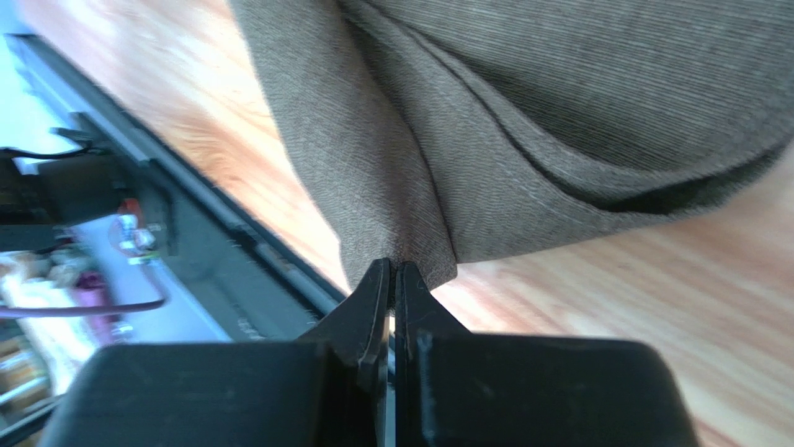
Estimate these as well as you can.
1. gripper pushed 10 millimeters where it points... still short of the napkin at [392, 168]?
yes
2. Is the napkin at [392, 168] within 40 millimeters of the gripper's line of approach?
yes
